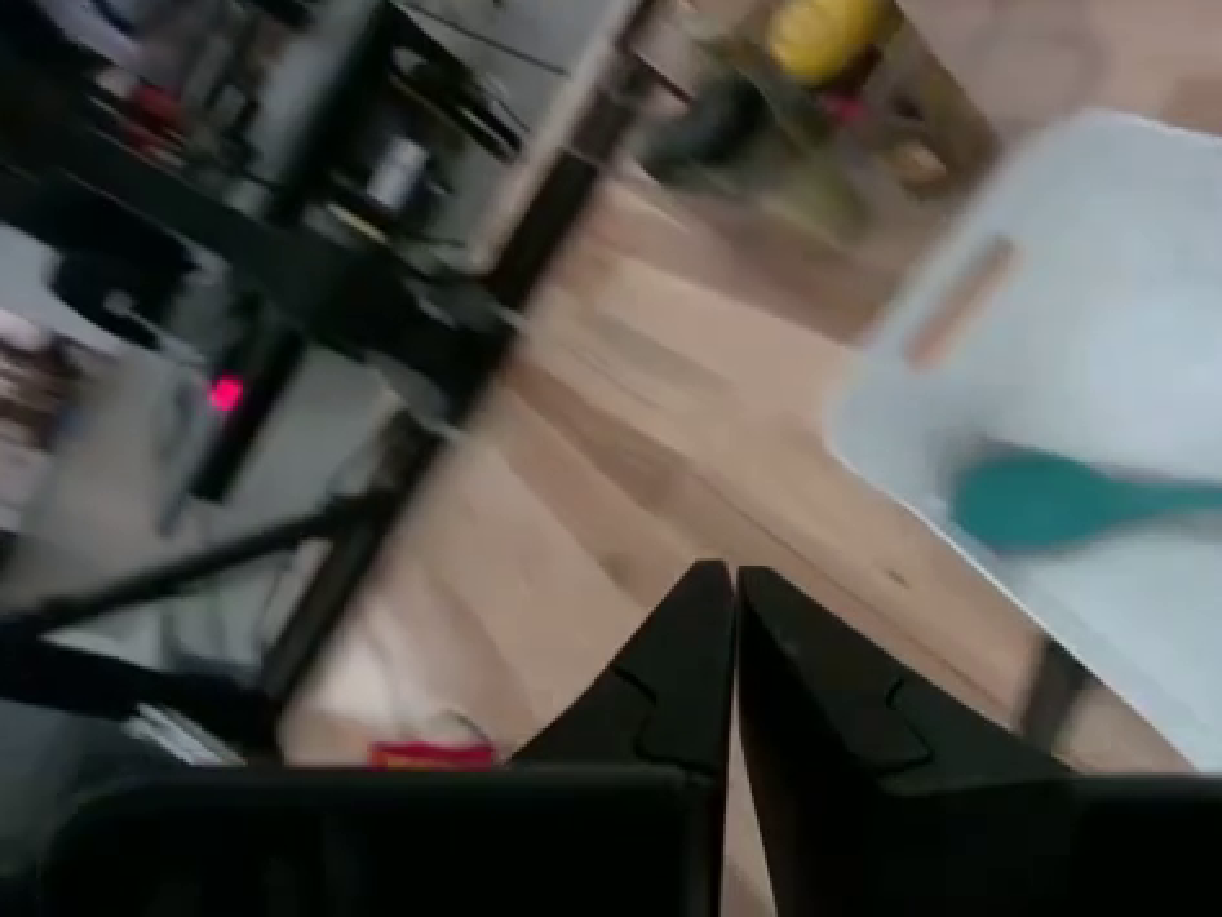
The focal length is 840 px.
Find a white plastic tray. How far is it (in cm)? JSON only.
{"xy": [1220, 331], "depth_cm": 29.0}
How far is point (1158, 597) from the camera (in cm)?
27.3
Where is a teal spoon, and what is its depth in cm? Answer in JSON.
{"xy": [1037, 502], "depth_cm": 30.0}
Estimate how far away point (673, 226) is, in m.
0.584
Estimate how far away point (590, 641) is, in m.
0.474
